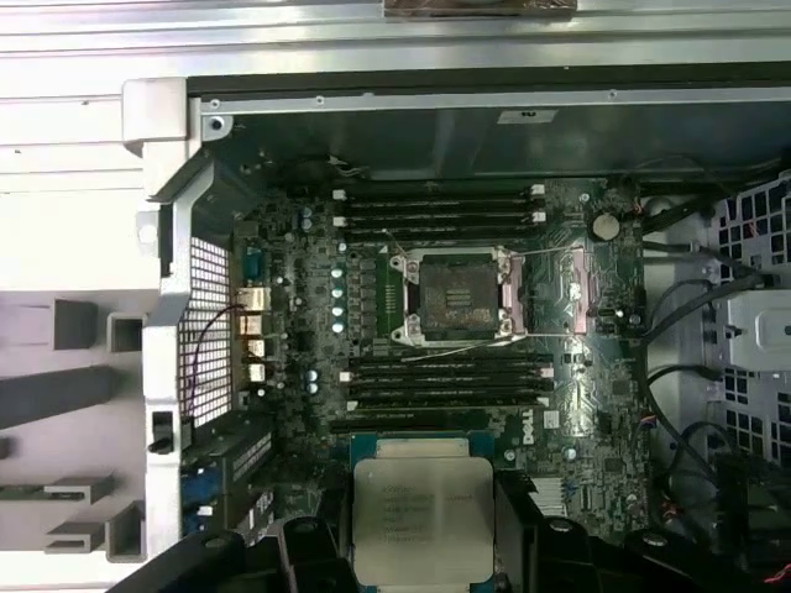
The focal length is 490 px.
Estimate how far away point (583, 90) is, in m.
0.230
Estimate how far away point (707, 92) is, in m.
0.229
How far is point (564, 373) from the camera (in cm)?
37.5
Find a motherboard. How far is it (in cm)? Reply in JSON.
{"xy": [446, 308], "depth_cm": 37.5}
